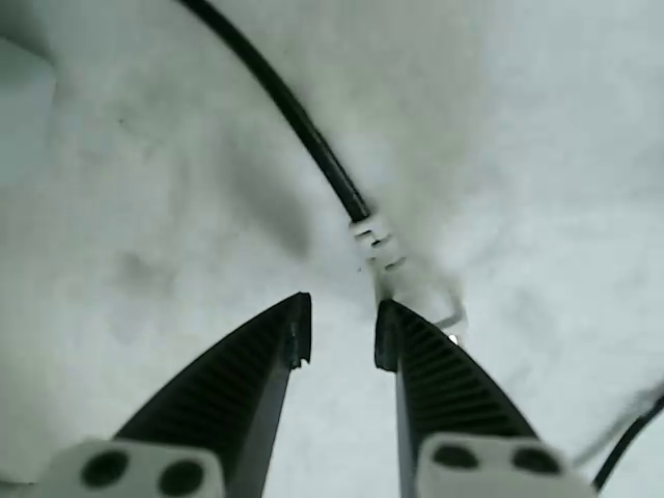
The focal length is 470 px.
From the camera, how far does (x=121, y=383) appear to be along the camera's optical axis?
0.554 feet

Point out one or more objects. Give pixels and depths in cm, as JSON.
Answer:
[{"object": "white plug", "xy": [383, 250], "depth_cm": 13.0}]

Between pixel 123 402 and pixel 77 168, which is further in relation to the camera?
pixel 123 402

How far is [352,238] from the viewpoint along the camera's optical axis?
129 millimetres

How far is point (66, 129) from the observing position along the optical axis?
0.122m

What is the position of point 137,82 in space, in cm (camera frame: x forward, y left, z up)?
(11.3, 4.5, 3.8)

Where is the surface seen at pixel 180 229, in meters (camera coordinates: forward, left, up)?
(0.134, 0.041, 0.004)

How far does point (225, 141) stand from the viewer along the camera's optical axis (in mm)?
118

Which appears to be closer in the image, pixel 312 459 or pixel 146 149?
pixel 146 149

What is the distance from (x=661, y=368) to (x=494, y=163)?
3.34 inches

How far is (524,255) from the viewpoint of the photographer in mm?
126

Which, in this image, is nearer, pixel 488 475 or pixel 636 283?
pixel 488 475

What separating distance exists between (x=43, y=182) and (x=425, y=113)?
4.11 inches

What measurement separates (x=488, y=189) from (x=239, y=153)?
0.063 m

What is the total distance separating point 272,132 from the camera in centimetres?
11.6

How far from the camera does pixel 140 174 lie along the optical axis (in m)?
0.126

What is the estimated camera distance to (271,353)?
0.350 feet

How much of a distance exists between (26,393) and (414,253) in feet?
0.507
